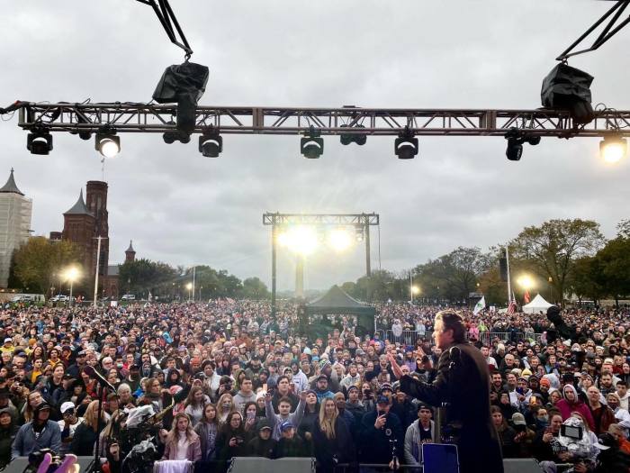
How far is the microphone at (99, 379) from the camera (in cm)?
428.5
